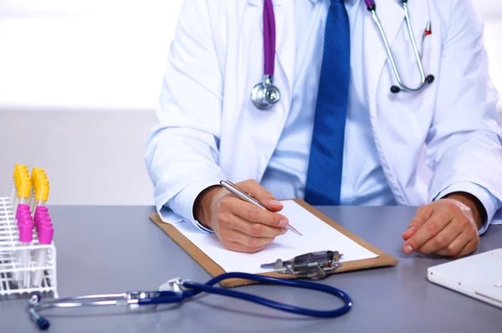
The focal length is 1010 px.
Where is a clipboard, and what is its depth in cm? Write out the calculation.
Position in the image: (237, 283)
Edges: (150, 217), (396, 259)
Size in the image = √((396 − 150)² + (259 − 217)²) = 250 px
True size ≈ 34.9 cm
Depth = focal length × true size / size in the image = 1010 × 34.9 / 250 = 141.0 cm
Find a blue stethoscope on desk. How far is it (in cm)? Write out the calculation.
Position in the image: (192, 290)
Edges: (28, 303), (345, 293)
Size in the image = √((345 − 28)² + (303 − 293)²) = 317 px
True size ≈ 39.3 cm
Depth = focal length × true size / size in the image = 1010 × 39.3 / 317 = 125.2 cm
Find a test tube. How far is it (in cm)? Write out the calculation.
Position in the image: (25, 253)
Edges: (23, 287), (27, 215)
Size in the image = √((27 − 23)² + (287 − 215)²) = 72 px
True size ≈ 8.8 cm
Depth = focal length × true size / size in the image = 1010 × 8.8 / 72 = 123.4 cm
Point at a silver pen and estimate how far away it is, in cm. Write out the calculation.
Position in the image: (249, 199)
Edges: (221, 181), (302, 235)
Size in the image = √((302 − 221)² + (235 − 181)²) = 97 px
True size ≈ 14.4 cm
Depth = focal length × true size / size in the image = 1010 × 14.4 / 97 = 149.9 cm
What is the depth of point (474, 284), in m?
1.311
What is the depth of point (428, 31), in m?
1.884
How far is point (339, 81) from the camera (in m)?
1.855
